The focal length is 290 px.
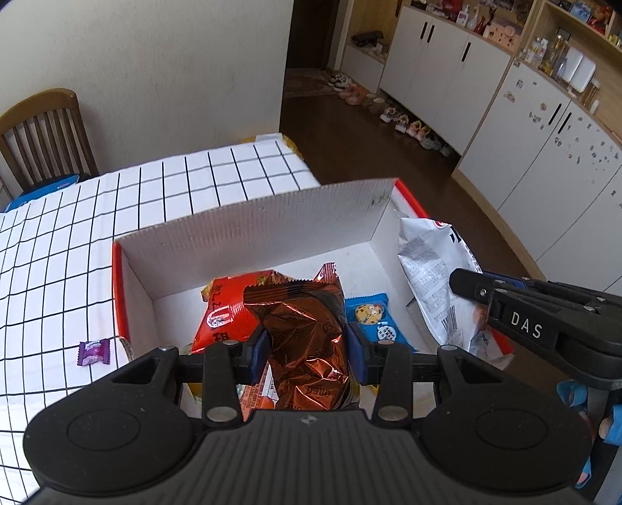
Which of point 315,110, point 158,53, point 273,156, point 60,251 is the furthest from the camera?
point 315,110

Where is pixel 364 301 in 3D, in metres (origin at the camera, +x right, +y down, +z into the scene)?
(0.055, 0.041, 0.279)

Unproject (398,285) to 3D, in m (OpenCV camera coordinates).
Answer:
(0.101, 0.029, 0.314)

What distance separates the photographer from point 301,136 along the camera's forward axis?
5.600ft

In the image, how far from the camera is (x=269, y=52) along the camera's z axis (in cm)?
85.4

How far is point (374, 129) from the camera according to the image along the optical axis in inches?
74.70

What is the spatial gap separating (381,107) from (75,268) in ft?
7.35

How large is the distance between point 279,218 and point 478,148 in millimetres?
1677

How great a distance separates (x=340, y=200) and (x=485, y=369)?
21.7cm

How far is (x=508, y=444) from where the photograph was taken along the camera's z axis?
4.2 centimetres

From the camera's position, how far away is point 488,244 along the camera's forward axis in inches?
55.36

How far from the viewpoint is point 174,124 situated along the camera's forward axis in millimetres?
930

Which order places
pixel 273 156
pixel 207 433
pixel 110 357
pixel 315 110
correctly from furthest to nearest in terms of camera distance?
pixel 315 110 → pixel 273 156 → pixel 110 357 → pixel 207 433

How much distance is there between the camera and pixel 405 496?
36 mm

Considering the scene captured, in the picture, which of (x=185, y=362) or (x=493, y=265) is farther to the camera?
(x=493, y=265)

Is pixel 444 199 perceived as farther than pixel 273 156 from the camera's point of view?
Yes

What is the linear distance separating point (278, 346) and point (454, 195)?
1.78 meters

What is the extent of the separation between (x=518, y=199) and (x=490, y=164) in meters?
0.26

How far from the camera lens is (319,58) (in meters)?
2.31

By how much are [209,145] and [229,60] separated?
0.38 metres

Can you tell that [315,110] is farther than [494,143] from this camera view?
Yes

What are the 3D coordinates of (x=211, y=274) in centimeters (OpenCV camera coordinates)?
(-9.6, 1.5, 27.8)

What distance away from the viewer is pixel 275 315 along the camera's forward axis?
0.13m
